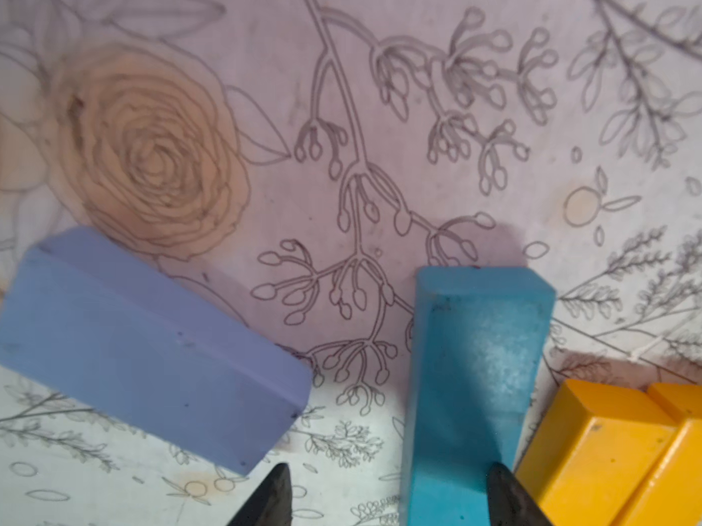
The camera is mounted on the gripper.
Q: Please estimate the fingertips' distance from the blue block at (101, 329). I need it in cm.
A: 7.7
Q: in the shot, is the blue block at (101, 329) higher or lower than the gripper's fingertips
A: Higher
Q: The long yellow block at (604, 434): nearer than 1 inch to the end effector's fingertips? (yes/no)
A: No
